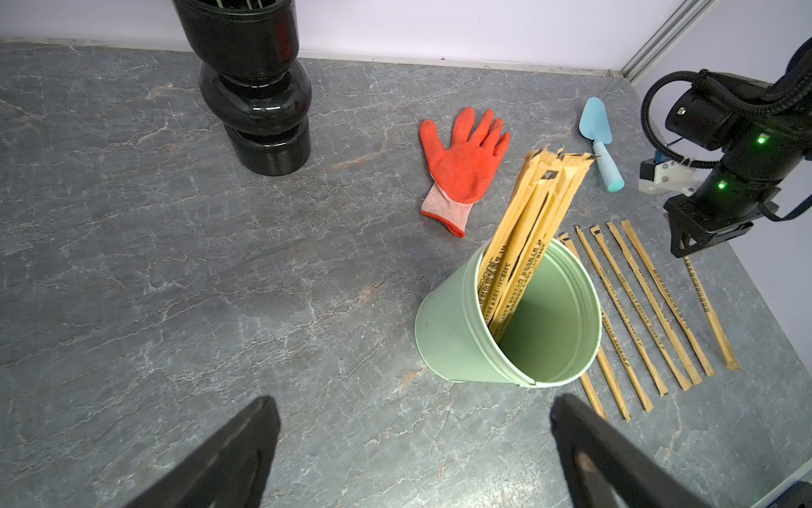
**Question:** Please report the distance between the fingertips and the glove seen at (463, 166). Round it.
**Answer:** 38cm

